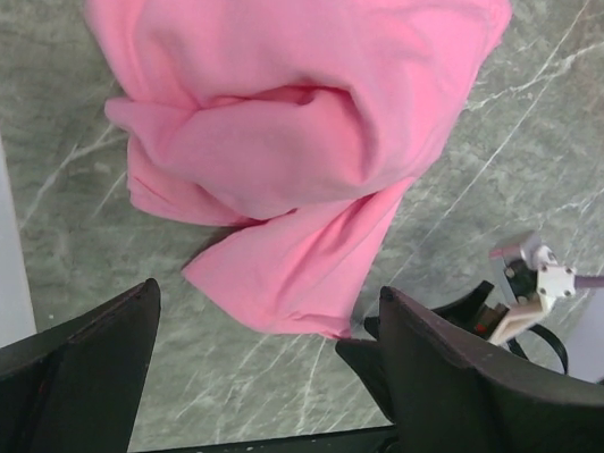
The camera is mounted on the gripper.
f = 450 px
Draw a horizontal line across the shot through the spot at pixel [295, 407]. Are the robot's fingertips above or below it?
Above
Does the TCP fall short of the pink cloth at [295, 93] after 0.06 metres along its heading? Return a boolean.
True
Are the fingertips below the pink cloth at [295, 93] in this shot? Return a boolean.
True
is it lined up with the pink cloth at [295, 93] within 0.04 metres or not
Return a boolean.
True
